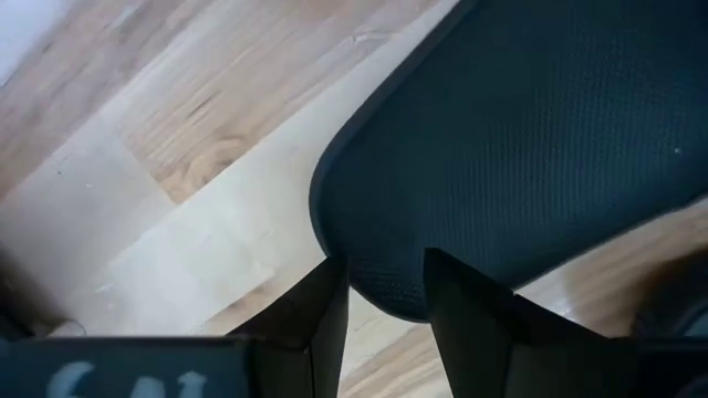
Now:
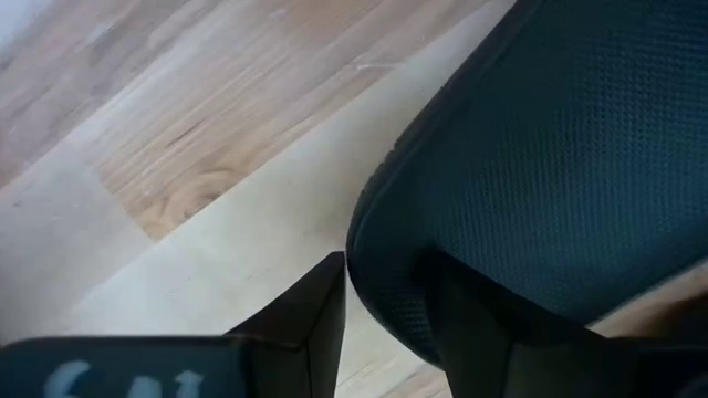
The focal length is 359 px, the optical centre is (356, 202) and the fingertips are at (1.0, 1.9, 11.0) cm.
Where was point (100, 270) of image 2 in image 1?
[128, 233]
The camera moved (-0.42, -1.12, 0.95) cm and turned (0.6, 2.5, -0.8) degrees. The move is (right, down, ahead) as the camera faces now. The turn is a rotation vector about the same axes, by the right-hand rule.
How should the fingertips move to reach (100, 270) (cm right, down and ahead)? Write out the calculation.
Same point in image 1: (128, 233)
Lens distortion: small
With the camera's turn undone = (128, 233) rotated by (-0.6, -2.5, 0.8) degrees = (105, 234)
Parallax in y = 234 − 270 = -36 px
Pixels from centre = 234 − 202 = 32 px
Depth = (focal length × move down − pixels from centre × move ahead) / parallax = (359 × (-1.12) − 32 × 0.95) / (-36) = (-402.08 − 30.4) / (-36) = -432.48 / (-36) = 12.0 cm
Right of the camera = (x − centre x) × depth / focal length = (100 − 356) × 12.0 / 359 = -8.6 cm
Down from the camera = (y − centre y) × depth / focal length = (270 − 202) × 12.0 / 359 = 2.3 cm
From the fingertips = (right, down, depth) − fingertips = (-8.6, 2.3, 12.0) − (1.0, 1.9, 11.0) = (-9.6, 0.4, 1.0) cm
Between the fingers? no
